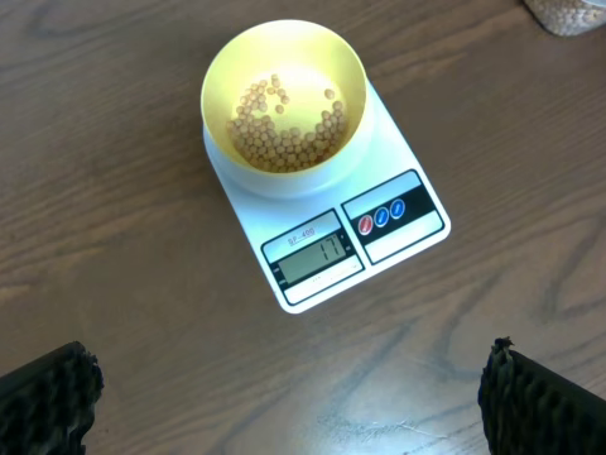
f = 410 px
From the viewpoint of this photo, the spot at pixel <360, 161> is 0.336 m away.
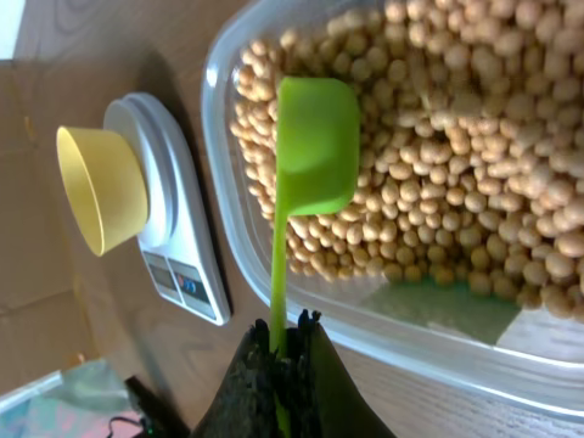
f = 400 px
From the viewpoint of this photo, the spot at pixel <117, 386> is 1.130 m away.
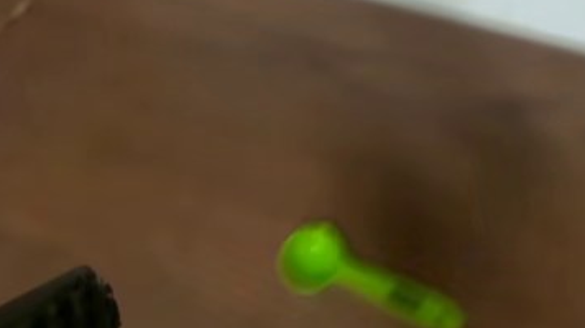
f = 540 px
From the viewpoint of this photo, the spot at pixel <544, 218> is 0.408 m away.
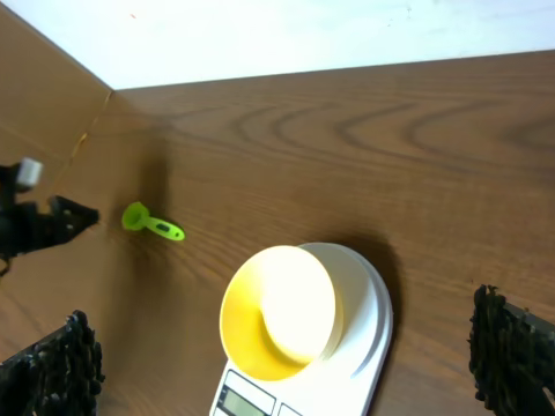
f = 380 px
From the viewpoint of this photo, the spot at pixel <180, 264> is 0.542 m away.
